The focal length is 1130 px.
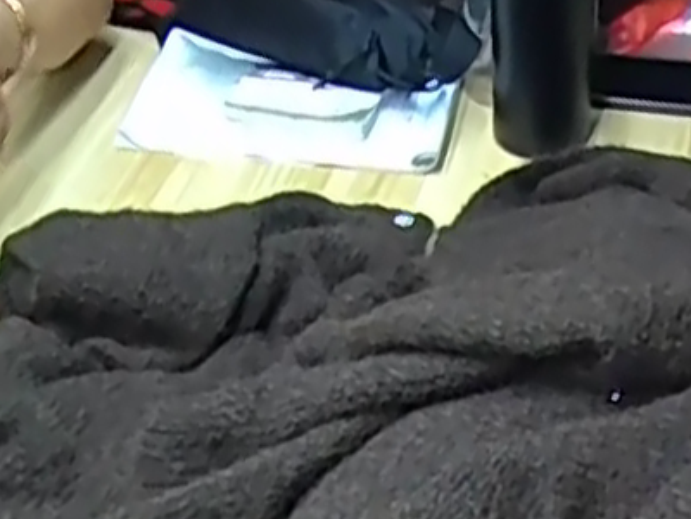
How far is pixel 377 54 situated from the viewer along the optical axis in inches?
38.25

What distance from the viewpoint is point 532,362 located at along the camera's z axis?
568 millimetres

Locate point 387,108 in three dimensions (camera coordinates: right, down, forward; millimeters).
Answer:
(37, -132, 994)

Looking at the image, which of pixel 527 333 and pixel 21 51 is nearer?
pixel 527 333

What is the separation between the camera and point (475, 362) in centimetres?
57.5

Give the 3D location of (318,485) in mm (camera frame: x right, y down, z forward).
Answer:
(-14, 115, 569)

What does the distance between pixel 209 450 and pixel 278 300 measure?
7.96 inches

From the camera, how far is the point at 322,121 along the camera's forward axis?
0.97 metres

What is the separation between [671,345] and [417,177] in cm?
39.8

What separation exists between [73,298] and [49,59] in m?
0.38

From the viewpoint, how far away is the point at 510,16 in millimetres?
857

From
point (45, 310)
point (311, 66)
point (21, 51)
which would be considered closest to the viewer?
point (45, 310)

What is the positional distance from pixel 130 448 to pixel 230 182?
35.2cm

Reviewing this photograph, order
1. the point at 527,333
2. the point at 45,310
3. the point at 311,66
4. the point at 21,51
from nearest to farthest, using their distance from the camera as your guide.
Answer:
1. the point at 527,333
2. the point at 45,310
3. the point at 21,51
4. the point at 311,66

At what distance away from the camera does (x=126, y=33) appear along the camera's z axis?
1142mm

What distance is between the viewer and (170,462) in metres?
0.62

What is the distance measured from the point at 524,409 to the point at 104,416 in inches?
10.10

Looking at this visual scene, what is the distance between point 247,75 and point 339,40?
0.09 metres

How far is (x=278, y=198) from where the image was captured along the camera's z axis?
89.6cm

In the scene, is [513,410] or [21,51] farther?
[21,51]

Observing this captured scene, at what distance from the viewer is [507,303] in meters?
0.58

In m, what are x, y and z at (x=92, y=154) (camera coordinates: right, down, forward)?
(-0.210, -0.087, 0.951)

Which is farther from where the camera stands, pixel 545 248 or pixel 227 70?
pixel 227 70
